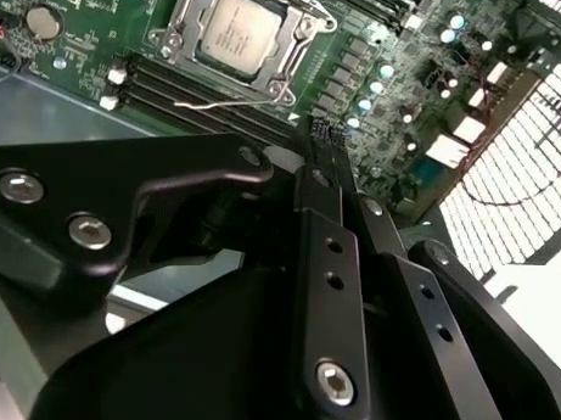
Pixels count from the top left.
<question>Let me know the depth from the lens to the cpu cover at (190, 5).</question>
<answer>11.0 inches</answer>
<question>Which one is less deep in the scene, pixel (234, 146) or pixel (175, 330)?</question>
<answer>pixel (175, 330)</answer>
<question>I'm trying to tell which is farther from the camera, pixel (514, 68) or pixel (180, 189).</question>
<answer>pixel (514, 68)</answer>
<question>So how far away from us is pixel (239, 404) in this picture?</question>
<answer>2.6 inches</answer>
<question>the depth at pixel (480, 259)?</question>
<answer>10.2 inches</answer>
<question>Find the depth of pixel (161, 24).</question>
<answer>11.6 inches</answer>
